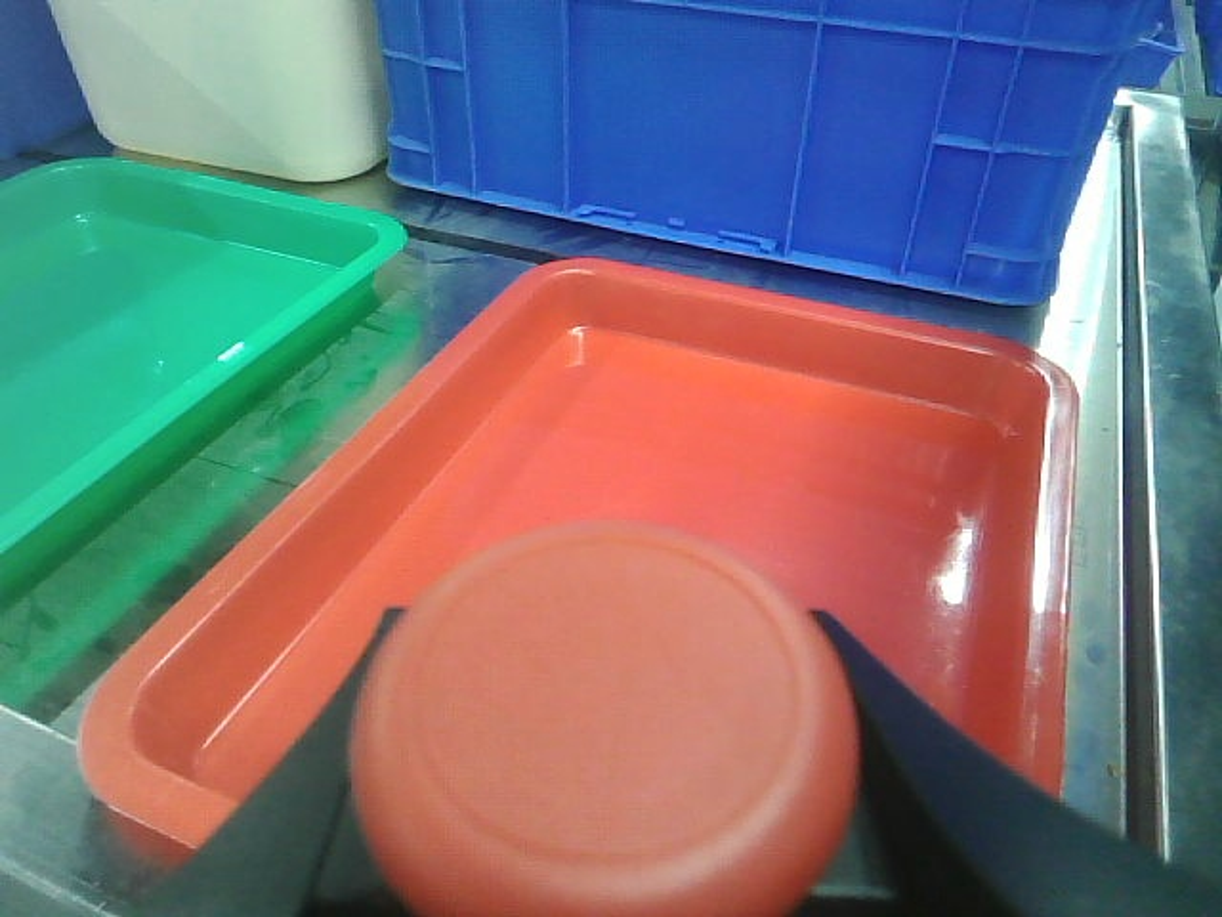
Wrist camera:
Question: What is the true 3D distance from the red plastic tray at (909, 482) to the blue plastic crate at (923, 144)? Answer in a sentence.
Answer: The red plastic tray at (909, 482) and the blue plastic crate at (923, 144) are 0.187 m apart.

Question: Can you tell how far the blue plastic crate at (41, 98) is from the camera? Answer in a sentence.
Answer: From the lens, the blue plastic crate at (41, 98) is about 0.679 m away.

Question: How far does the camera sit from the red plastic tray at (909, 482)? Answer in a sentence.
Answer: In camera coordinates, the red plastic tray at (909, 482) has a depth of 0.395 m.

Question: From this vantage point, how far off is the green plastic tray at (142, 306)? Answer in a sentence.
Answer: Seen from the camera, the green plastic tray at (142, 306) lies at a depth of 0.509 m.

